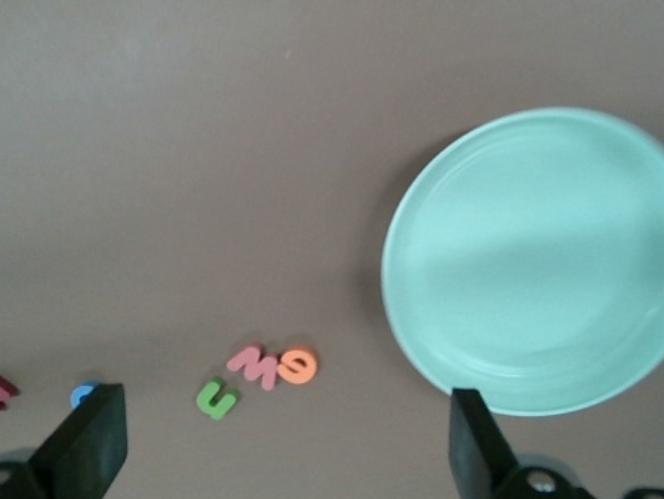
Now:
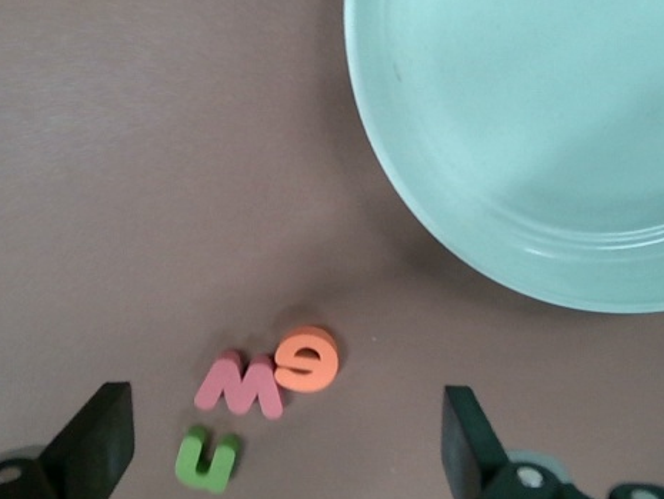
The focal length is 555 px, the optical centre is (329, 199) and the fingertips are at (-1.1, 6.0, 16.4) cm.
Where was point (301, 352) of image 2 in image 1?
[297, 360]
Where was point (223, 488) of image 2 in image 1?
[220, 417]
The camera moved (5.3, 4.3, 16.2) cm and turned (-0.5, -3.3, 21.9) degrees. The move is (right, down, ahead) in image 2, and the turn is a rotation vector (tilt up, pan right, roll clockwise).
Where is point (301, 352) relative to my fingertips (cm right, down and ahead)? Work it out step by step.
Match in image 1: (297, 360)
Lens distortion: small
Without the rotation = (297, 360) rotated by (0.5, 3.3, -21.9) degrees = (390, 349)
Shift in x = 390 - 301 = 89 px
Pixels from centre = 390 - 329 = 61 px
Depth = (focal length · move right - pixels from centre · move ahead) / shift = (555 · 5.3 - 61 · 16.2) / 89 = (2941.5 - 988.2) / 89 = 1953.3 / 89 = 21.9 cm
Right of the camera = (x - centre x) · depth / focal length = (301 - 329) · 21.9 / 555 = -1.1 cm
Down from the camera = (y - centre y) · depth / focal length = (352 - 199) · 21.9 / 555 = 6.0 cm
Offset = (right, down, depth) - fingertips = (-1.1, 6.0, 21.9) - (-1.1, 6.0, 16.4) = (0.0, 0.0, 5.5) cm
Between the fingers? no
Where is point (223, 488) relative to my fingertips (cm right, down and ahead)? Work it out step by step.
Match in image 1: (220, 417)
Lens distortion: small
Without the rotation = (220, 417) rotated by (0.5, 3.3, -21.9) degrees = (340, 429)
Shift in x = 340 - 223 = 117 px
Pixels from centre = 340 - 329 = 11 px
Depth = (focal length · move right - pixels from centre · move ahead) / shift = (555 · 5.3 - 11 · 16.2) / 117 = (2941.5 - 178.2) / 117 = 2763.3 / 117 = 23.6 cm
Right of the camera = (x - centre x) · depth / focal length = (223 - 329) · 23.6 / 555 = -4.5 cm
Down from the camera = (y - centre y) · depth / focal length = (488 - 199) · 23.6 / 555 = 12.3 cm
Offset = (right, down, depth) - fingertips = (-4.5, 12.3, 23.6) - (-1.1, 6.0, 16.4) = (-3.4, 6.3, 7.2) cm
Between the fingers? no
